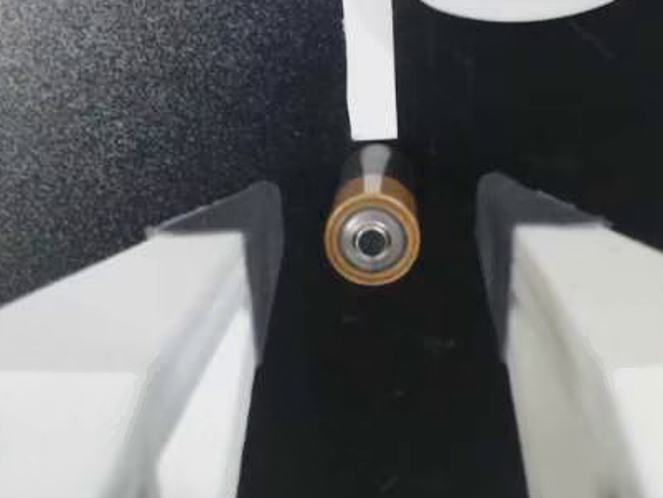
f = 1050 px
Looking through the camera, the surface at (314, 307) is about 205 mm away.
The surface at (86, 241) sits 204 mm from the camera.
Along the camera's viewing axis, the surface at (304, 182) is 198 mm out.
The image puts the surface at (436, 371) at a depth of 206 mm.
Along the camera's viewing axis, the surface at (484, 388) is 207 mm out.
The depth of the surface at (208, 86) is 195 mm.
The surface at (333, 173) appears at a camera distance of 198 mm.
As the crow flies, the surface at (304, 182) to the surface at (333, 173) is 6 mm.
